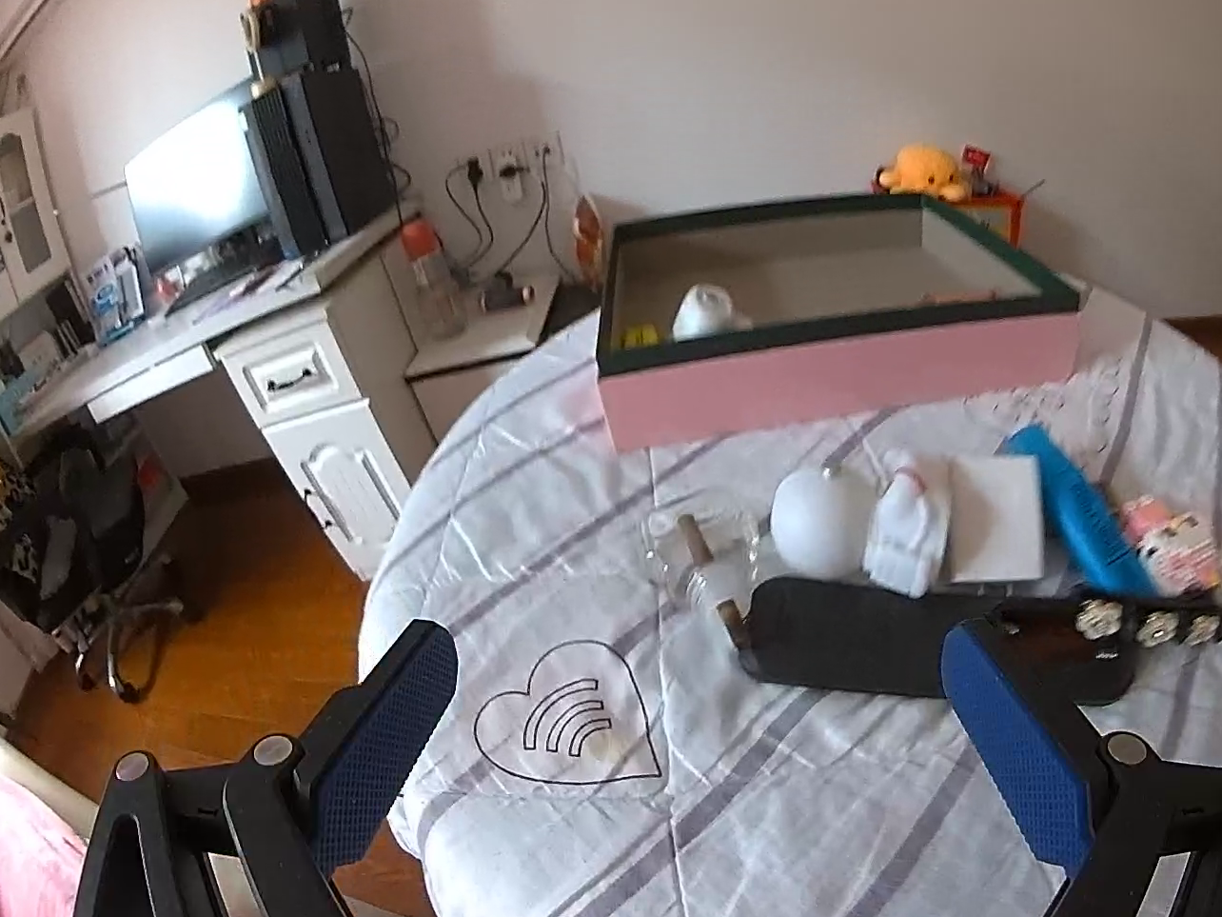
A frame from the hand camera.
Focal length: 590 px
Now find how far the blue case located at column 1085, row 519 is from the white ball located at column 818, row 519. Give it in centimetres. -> 11.3 cm
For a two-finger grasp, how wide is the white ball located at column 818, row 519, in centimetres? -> 3.6 cm
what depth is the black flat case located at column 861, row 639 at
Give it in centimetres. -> 18.9 cm
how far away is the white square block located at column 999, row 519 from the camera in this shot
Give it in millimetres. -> 199 mm
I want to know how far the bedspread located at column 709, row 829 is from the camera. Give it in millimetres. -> 151 mm
